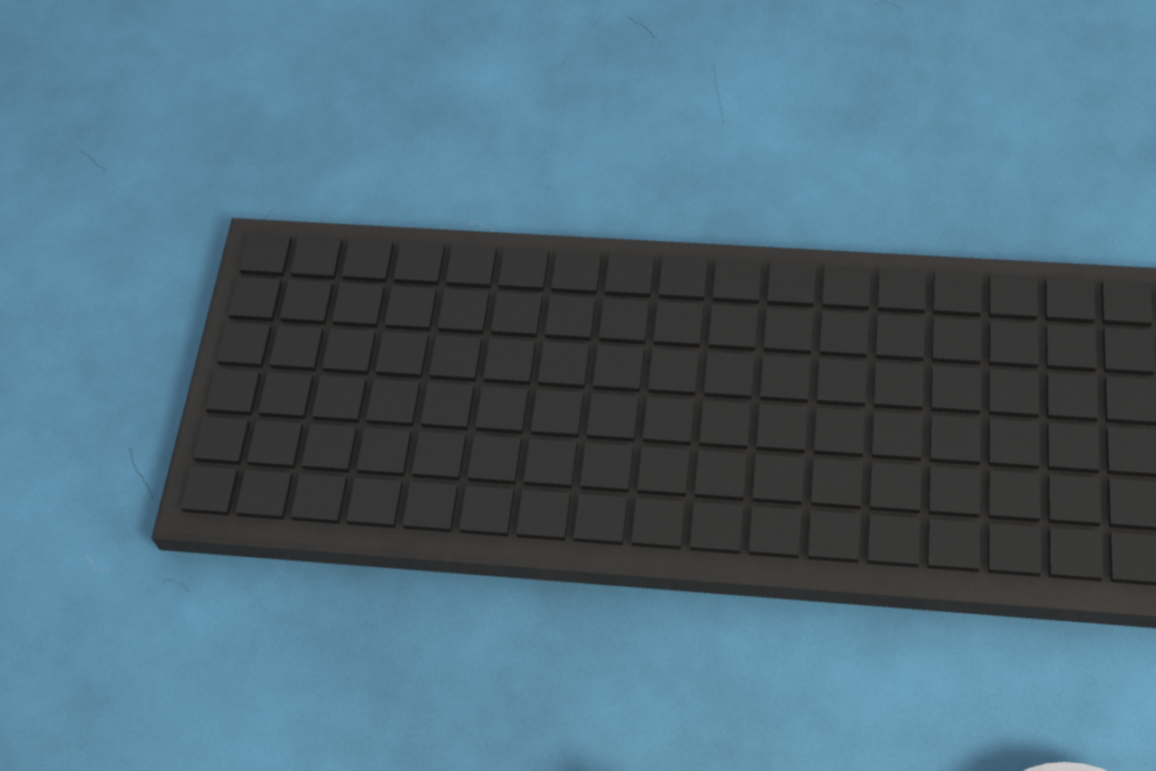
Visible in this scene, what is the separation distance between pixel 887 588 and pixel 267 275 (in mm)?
247

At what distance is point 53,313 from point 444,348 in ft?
0.505

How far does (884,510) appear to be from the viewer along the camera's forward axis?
56.9cm

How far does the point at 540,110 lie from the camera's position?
0.677 metres

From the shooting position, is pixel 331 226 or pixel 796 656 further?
pixel 331 226

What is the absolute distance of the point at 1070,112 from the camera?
2.158 feet

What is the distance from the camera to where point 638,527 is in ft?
1.871

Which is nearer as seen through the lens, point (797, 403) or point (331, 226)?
point (797, 403)

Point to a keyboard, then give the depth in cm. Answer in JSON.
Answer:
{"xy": [677, 418], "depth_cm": 58.9}

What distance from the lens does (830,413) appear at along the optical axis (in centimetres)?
58.5

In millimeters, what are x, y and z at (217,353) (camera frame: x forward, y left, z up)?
(618, 128, 11)

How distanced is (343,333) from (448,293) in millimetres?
39

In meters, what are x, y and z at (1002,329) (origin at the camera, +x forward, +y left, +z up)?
(0.596, -0.144, 0.019)

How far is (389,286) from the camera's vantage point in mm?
627

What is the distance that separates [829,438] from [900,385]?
0.032m

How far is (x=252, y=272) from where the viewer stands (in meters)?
0.632

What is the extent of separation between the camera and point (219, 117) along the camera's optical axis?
2.256 feet

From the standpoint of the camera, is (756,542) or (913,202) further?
(913,202)
